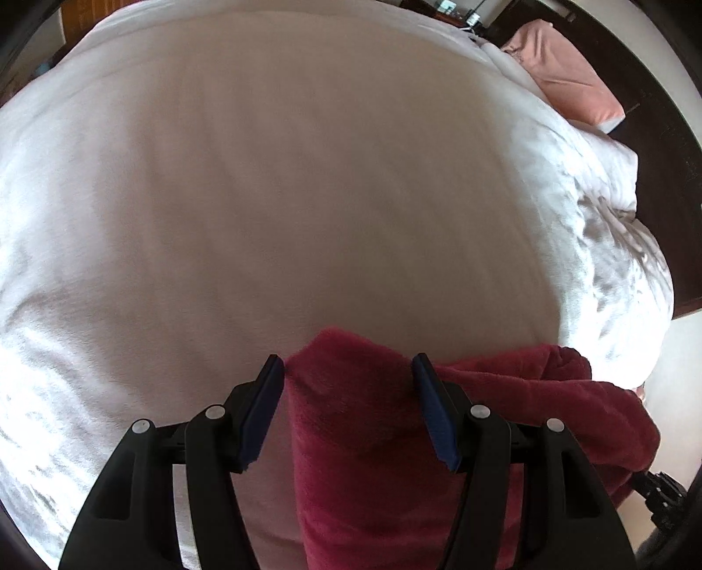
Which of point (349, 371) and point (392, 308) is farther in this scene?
point (392, 308)

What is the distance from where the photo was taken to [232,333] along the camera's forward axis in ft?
0.491

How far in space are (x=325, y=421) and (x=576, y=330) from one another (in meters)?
0.353

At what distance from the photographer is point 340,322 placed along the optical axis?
17.0cm

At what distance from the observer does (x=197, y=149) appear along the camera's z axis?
0.154 metres

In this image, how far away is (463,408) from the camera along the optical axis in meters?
0.083

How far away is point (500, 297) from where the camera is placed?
0.218 metres

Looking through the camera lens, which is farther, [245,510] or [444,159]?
[444,159]

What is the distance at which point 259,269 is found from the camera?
0.524 feet

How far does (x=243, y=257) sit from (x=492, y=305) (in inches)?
7.89

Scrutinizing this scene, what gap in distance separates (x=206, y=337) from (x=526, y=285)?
0.285 m

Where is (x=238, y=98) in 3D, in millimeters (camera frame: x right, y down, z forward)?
(-91, -158, 167)

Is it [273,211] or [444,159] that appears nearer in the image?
[273,211]

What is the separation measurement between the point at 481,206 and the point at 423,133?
3.57 inches

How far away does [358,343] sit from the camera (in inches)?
5.22

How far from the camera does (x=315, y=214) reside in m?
0.176

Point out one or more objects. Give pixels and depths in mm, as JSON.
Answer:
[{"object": "pants", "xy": [377, 438], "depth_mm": 130}, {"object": "white duvet", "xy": [306, 197], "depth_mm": 176}]

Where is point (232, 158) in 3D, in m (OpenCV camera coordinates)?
(-0.082, -0.094, 0.162)
